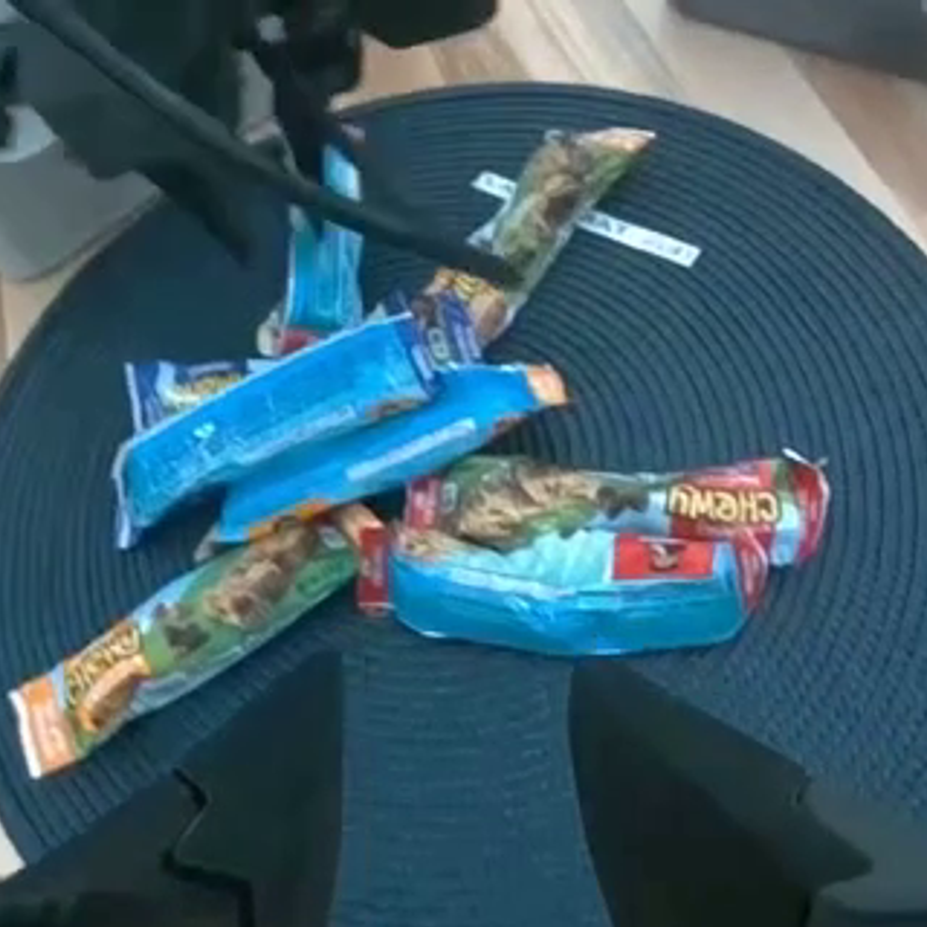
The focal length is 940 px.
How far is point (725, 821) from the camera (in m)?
0.068
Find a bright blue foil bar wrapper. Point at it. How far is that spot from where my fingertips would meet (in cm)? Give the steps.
Where the fingertips would meet: pixel (458, 689), depth ≈ 10.9 cm
Bright blue foil bar wrapper: pixel (349, 380), depth ≈ 31.1 cm
Ahead = object depth - fingertip depth = 31.1 - 10.9 = 20.2 cm
Right of the fingertips ≈ -1.6 cm
Down from the fingertips ≈ -6.7 cm
Straight-line distance = √(ahead² + right² + down²) = √(20.2² + (-1.6)² + (-6.7)²) = 21.3 cm
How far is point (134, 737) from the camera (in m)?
0.320
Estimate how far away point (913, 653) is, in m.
0.276
